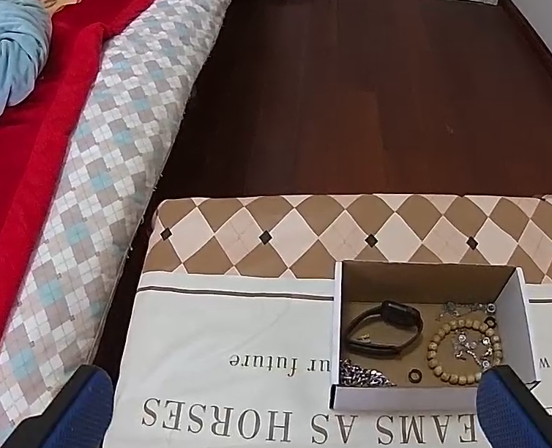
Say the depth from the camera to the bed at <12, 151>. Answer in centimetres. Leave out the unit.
57.7
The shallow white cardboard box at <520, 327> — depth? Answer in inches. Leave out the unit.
14.2
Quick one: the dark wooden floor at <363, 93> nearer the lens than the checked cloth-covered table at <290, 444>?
Nope
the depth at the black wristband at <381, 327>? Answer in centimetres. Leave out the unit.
43.2
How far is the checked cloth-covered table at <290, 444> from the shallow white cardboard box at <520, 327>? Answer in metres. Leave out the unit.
0.236
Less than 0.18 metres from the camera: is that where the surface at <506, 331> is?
Nope
